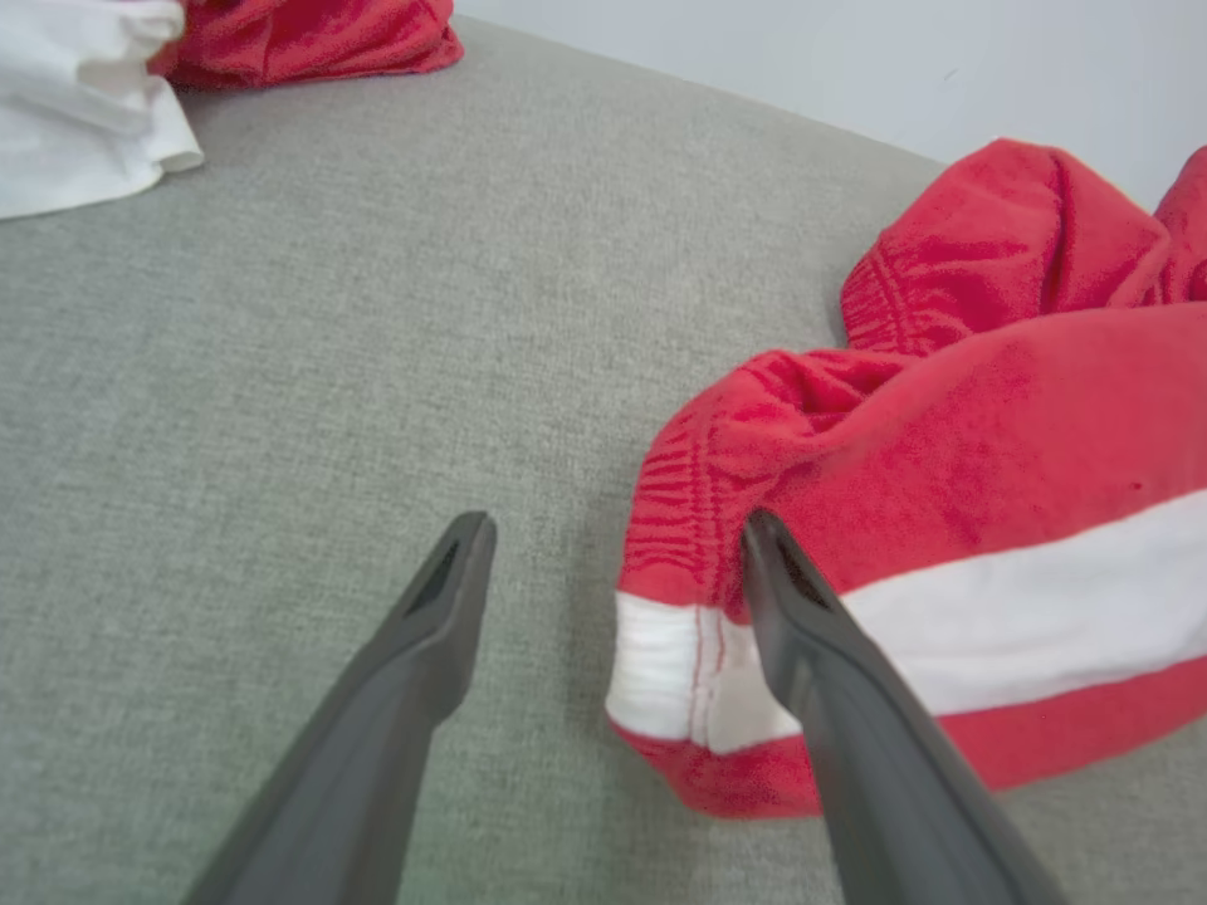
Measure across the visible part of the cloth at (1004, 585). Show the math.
True size: about 12.7 cm
Edges: (845, 283), (1096, 760)
Size in pixels = sqrt((1096 - 845)^2 + (760 - 283)^2) = 539 px
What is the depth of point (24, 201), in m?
0.143
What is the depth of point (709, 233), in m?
0.205
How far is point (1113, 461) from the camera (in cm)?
11.9
